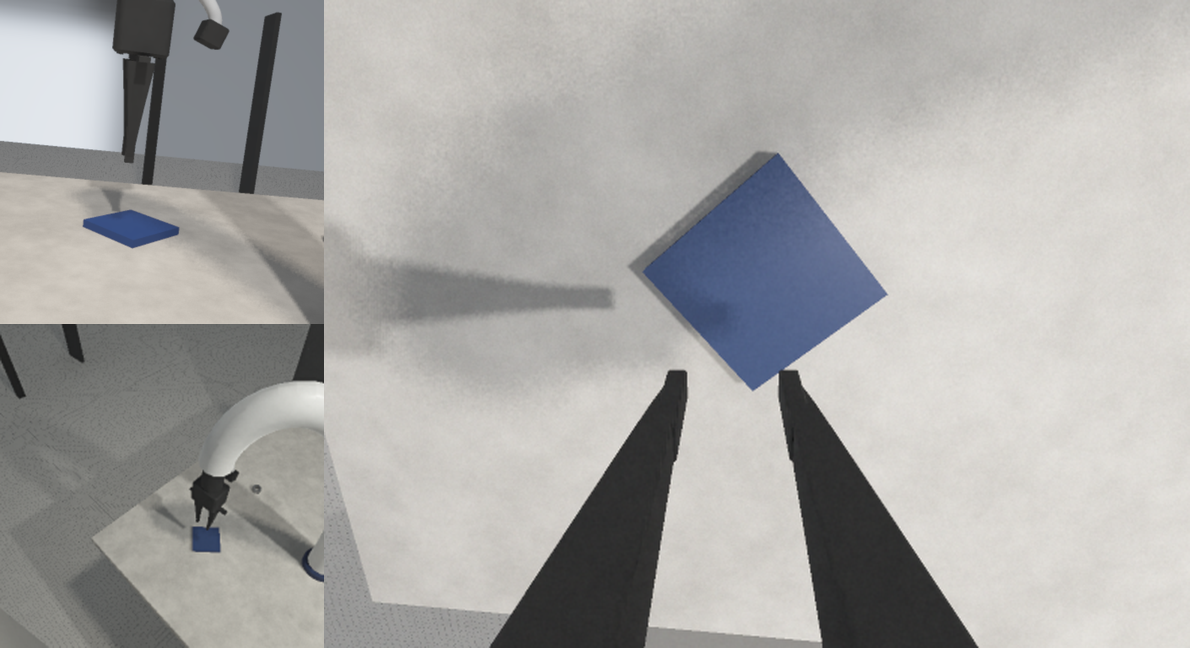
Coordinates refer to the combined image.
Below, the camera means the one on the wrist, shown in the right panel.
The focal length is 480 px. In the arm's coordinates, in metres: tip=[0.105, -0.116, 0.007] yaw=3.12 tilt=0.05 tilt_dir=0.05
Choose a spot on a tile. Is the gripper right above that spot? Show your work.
Tile: at (766, 275)
Where the gripper would land: (740, 308)
Gap right in the image: about 0.011 m
Gap up in the image: about 0.014 m
Image right, in the arm's axes = (cos(yaw), sin(yaw)) = (cos(3.12), sin(3.12)) = (-1.000, 0.022)
Image up, in the arm's axes = (-sin(yaw), cos(yaw)) = (-0.022, -1.000)
Move = gap right * image right + gap up * image up = 0.011 * (-1.000, 0.022) + 0.014 * (-0.022, -1.000) = (-0.011, -0.014) m
Goal = tip + move = (0.105, -0.116) + (-0.011, -0.014) = (0.094, -0.130) m
Length of the move = sqrt((-0.011)^2 + (-0.014)^2) = 0.018 m
Lined up (within 0.02 m)? 0.018 < 0.02, so yes
